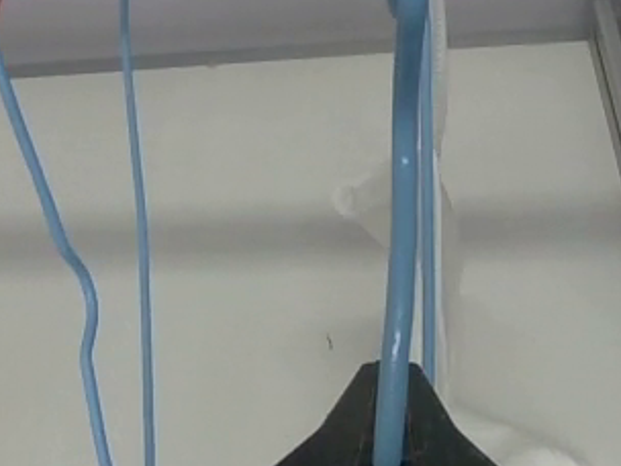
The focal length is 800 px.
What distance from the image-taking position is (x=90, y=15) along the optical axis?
76.0 centimetres

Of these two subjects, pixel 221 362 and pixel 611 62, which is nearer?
pixel 221 362

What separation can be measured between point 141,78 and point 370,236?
0.920 ft

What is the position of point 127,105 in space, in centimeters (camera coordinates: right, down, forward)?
(-16.2, -11.3, 74.6)

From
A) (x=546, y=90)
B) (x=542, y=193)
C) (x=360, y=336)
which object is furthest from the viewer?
(x=546, y=90)

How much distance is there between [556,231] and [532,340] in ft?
0.321

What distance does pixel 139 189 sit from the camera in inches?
27.14

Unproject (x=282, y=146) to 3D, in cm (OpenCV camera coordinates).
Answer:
(-2.2, -7.4, 70.3)

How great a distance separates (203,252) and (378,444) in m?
0.564

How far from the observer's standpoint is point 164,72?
77.0 centimetres

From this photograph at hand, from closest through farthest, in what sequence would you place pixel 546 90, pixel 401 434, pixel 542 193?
pixel 401 434
pixel 542 193
pixel 546 90

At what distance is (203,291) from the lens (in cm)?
63.6

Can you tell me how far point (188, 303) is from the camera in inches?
24.90

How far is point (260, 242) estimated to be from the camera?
2.145 ft

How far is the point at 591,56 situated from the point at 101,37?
45.4 cm

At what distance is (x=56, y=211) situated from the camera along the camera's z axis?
687mm

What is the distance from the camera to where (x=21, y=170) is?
2.391 feet

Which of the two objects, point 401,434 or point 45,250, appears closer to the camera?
point 401,434

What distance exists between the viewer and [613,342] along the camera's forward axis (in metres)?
0.564

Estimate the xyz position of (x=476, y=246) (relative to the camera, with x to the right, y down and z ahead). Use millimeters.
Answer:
(132, 11, 623)

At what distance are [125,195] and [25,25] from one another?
7.98 inches

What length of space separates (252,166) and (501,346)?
0.869 feet

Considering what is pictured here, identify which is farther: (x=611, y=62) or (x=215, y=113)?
(x=215, y=113)
